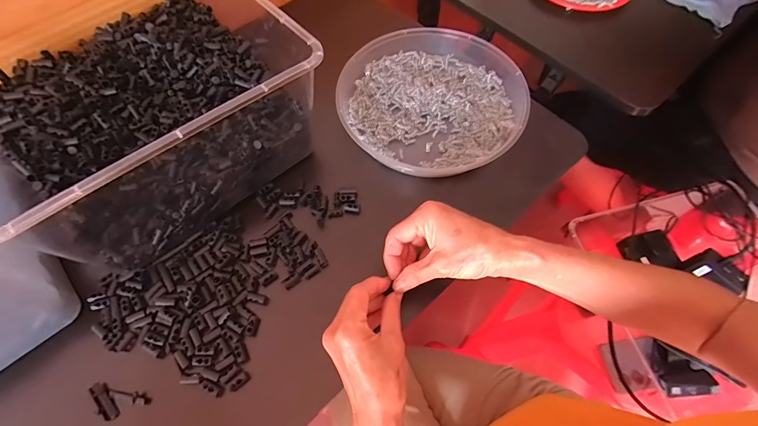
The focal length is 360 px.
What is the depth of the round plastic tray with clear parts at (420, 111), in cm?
46.3
